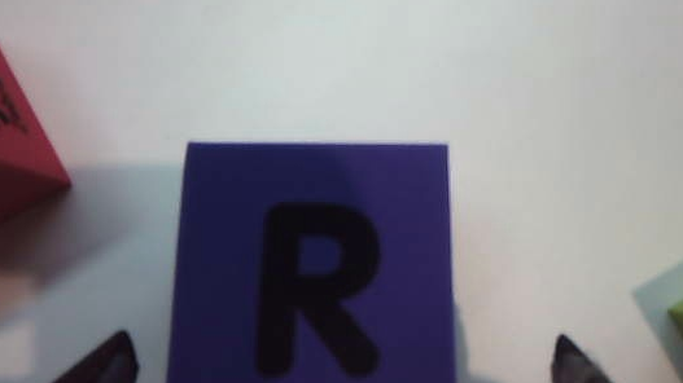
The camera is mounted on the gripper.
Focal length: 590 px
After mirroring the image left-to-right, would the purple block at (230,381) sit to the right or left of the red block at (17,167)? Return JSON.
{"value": "left"}
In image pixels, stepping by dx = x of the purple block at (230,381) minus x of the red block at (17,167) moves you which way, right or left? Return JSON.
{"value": "right"}
